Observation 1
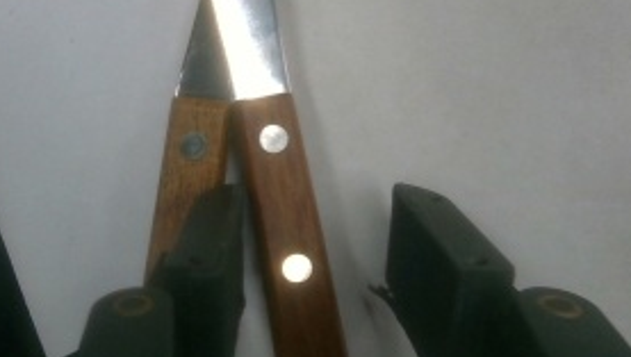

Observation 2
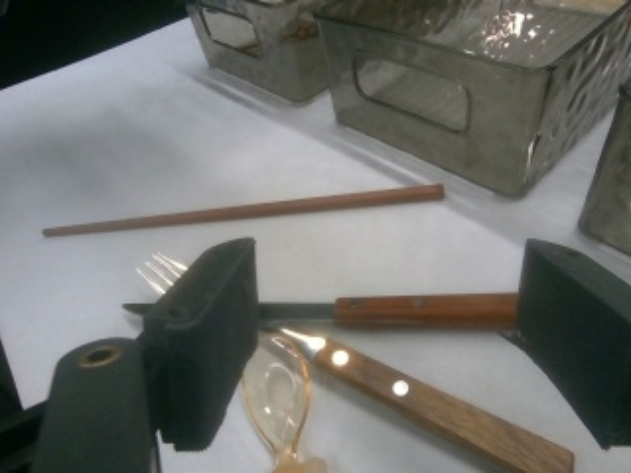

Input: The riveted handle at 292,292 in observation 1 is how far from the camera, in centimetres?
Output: 10.1cm
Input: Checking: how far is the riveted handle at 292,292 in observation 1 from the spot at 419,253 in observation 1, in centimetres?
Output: 3.0cm
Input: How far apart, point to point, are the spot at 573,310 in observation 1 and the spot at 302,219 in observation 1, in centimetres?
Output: 5.2cm
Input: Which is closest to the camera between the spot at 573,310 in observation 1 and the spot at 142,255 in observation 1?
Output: The spot at 573,310 in observation 1
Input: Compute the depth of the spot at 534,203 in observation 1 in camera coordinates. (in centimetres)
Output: 11.9cm
